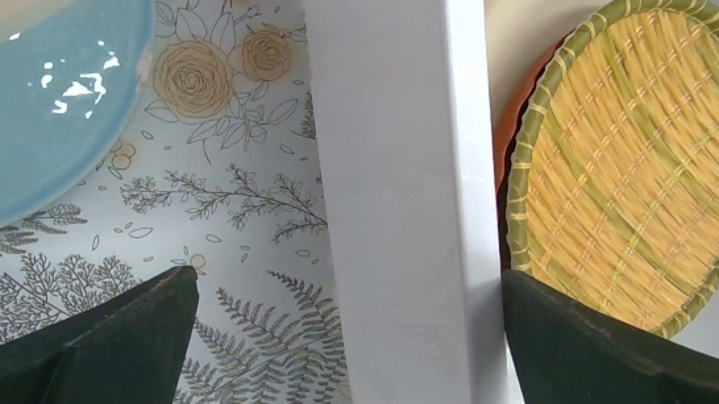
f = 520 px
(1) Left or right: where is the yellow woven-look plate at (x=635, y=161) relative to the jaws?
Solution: To center on the yellow woven-look plate at (x=635, y=161), the arm must translate right.
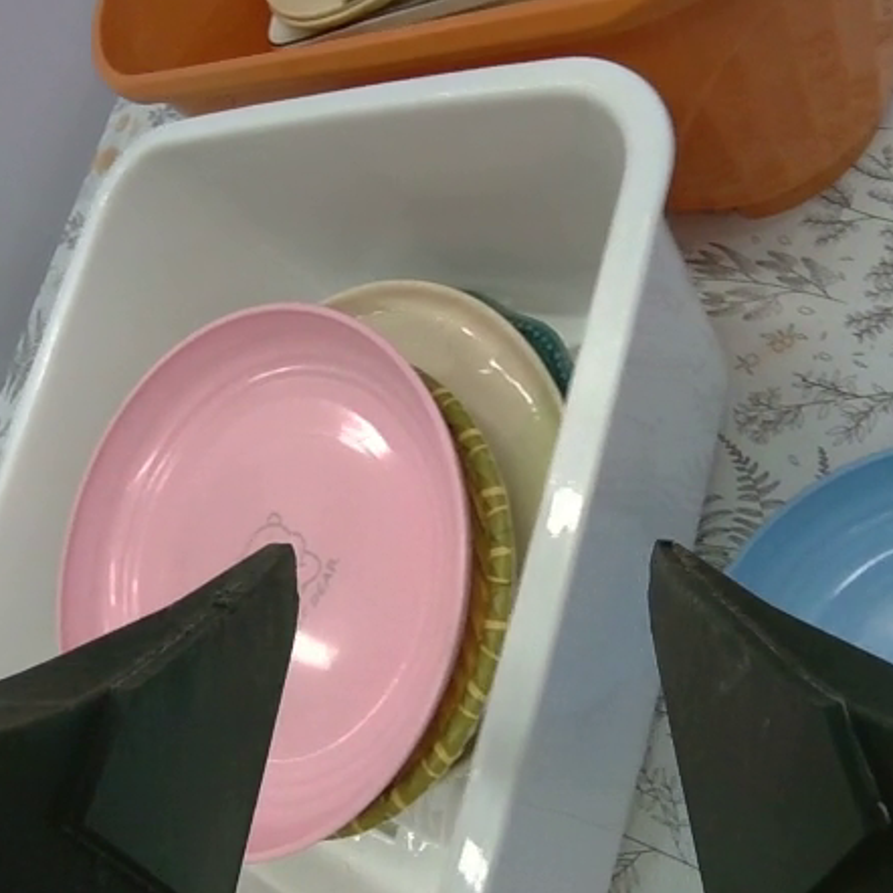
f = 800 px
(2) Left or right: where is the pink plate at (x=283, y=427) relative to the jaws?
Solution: To center on the pink plate at (x=283, y=427), the arm must translate left.
